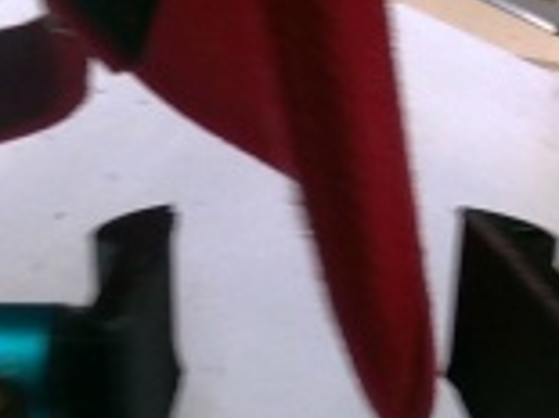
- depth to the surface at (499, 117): 45.0 centimeters
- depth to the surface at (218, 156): 34.1 centimeters
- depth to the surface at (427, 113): 42.8 centimeters
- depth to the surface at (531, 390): 8.8 centimeters
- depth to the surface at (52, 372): 8.0 centimeters
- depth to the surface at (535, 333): 8.7 centimeters
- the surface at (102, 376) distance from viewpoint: 7.9 centimeters
